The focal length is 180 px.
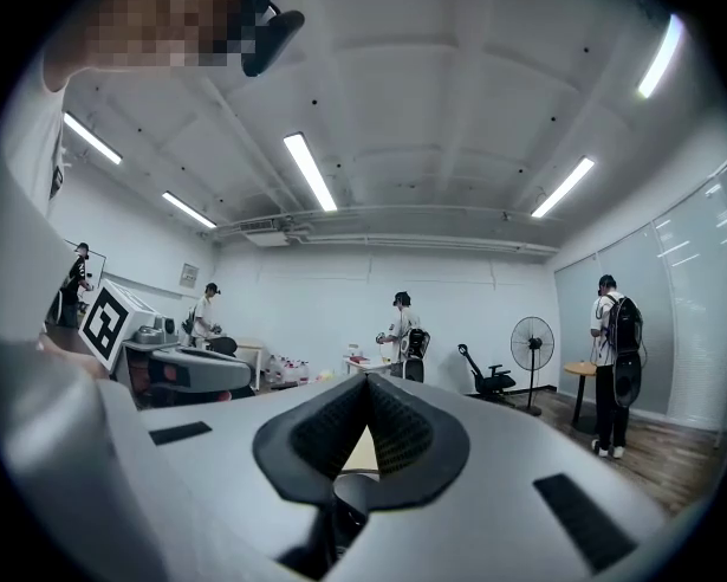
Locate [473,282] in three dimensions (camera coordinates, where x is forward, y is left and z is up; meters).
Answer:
(3.207, -2.198, 0.171)

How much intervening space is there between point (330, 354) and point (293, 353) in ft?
2.580

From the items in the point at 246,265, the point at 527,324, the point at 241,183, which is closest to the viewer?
the point at 527,324

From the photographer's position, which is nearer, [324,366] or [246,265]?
[324,366]

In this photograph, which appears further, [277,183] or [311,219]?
[311,219]

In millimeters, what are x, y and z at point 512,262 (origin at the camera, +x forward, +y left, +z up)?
(3137, -3224, 618)

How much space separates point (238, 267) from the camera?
164.88 inches

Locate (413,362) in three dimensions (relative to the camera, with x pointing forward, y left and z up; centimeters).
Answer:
(201.7, -59.4, -86.5)

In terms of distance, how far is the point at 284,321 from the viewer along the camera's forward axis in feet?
11.758

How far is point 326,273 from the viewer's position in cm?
371.3

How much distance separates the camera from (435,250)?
11.462 ft

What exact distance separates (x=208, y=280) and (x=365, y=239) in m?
4.659

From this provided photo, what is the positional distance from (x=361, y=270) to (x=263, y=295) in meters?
2.352

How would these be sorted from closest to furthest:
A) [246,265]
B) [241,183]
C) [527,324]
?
[527,324]
[241,183]
[246,265]

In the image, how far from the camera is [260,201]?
10.625 ft

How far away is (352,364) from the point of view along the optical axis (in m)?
2.353

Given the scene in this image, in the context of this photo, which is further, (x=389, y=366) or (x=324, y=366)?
(x=324, y=366)

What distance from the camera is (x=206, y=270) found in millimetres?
4124

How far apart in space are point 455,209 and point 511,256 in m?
1.621

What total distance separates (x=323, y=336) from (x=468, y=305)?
2887 millimetres

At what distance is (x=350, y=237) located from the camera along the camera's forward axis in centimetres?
313.3

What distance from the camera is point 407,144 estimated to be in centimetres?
221.7

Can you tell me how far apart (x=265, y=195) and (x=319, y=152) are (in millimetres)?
1496
